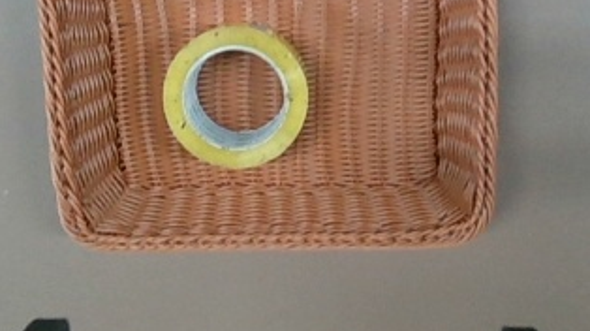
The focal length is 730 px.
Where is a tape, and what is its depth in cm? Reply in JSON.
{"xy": [207, 140], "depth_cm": 57.3}
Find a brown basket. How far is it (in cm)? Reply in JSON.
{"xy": [388, 15], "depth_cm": 60.9}
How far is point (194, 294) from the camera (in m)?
0.65
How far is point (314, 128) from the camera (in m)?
0.62
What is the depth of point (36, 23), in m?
0.61
